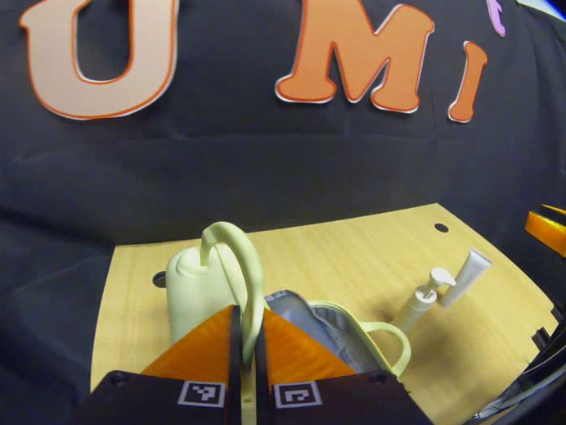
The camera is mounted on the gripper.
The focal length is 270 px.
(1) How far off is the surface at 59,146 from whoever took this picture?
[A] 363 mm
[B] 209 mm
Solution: [A]
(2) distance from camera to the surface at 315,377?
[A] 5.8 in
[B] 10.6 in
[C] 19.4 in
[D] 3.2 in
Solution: [D]
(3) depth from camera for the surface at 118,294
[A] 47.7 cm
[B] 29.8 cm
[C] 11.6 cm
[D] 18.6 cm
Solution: [A]
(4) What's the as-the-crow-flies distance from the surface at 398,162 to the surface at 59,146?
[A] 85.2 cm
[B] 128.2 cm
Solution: [A]
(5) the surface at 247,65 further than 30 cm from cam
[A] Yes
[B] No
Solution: [A]
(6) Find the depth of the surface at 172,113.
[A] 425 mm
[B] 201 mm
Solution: [A]
